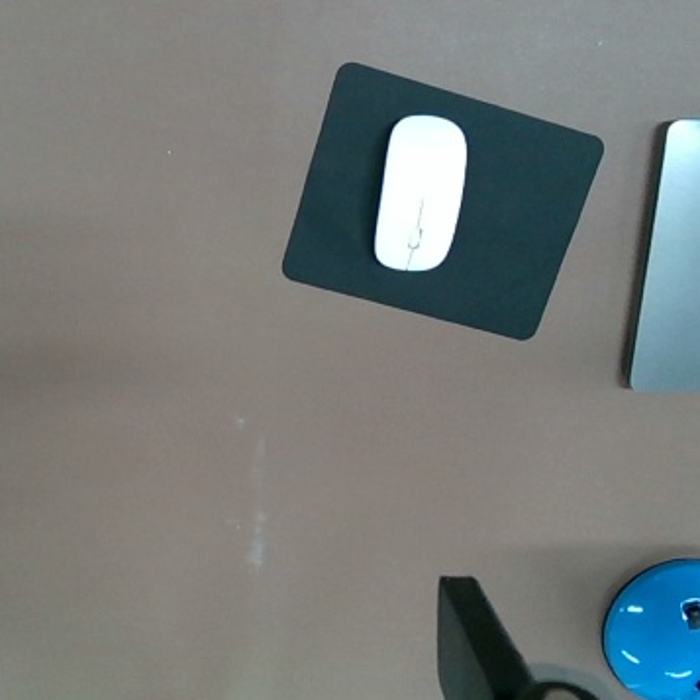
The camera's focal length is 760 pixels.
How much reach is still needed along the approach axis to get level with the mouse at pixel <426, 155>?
Approximately 38.3 cm.
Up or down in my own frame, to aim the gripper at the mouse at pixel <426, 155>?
Up.
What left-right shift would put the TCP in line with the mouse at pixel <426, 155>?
Right by 12.3 cm.
